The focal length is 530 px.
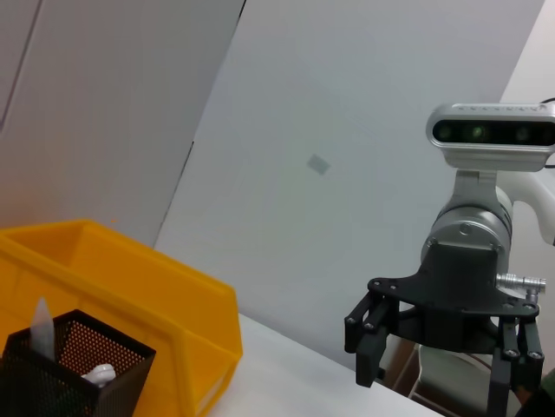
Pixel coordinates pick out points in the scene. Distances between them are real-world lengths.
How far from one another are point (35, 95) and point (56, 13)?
0.233 feet

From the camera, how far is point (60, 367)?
322mm

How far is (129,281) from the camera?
0.556 meters

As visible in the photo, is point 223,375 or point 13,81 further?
point 223,375

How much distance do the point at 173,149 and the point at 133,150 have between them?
106 millimetres

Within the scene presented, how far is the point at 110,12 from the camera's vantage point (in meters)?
0.506

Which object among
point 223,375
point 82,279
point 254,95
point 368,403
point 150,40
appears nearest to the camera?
point 82,279

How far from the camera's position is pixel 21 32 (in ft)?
1.372

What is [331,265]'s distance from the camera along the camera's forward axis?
0.796 metres

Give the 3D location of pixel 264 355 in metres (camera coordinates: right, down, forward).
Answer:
(-0.009, 0.191, 0.700)

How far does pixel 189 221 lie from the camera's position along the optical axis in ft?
2.745

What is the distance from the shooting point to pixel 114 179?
640 mm

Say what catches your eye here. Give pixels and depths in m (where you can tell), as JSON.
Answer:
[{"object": "trash can", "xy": [131, 287], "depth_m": 0.555}, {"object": "pen holder", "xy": [79, 366]}]

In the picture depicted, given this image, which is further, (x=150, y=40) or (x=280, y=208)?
(x=280, y=208)

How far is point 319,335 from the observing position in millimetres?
812

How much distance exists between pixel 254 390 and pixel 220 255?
0.272 m

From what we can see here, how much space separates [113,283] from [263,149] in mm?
331

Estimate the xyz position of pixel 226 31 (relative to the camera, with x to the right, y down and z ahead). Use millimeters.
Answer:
(-64, -255, 754)
